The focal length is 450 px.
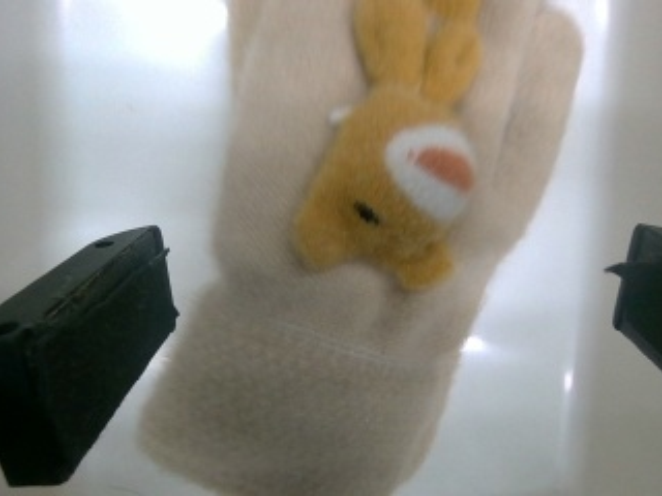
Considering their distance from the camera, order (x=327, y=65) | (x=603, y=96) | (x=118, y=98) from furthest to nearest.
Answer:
(x=603, y=96)
(x=118, y=98)
(x=327, y=65)

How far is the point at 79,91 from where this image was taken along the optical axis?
0.448 feet

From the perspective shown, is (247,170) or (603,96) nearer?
(247,170)

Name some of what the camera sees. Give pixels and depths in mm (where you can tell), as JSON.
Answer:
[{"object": "yellow plush rabbit", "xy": [394, 191]}, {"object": "cream glove", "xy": [358, 342], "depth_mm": 128}]

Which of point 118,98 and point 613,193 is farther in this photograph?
point 613,193

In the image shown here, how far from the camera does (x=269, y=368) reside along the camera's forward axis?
12.0 cm

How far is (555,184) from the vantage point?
0.533 feet

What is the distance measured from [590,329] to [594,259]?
0.028 metres

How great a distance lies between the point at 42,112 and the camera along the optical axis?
135mm

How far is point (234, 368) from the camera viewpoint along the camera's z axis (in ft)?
0.390

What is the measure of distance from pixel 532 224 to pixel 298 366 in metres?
0.102

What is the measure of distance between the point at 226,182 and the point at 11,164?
0.206ft

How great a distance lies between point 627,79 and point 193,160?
0.533 ft

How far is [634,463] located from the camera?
7.07 inches

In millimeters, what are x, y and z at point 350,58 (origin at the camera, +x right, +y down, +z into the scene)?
(5, -50, 118)

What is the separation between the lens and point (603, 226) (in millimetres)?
167

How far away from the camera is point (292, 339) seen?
122 millimetres

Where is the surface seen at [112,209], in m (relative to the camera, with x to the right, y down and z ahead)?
(-0.066, -0.012, 0.141)
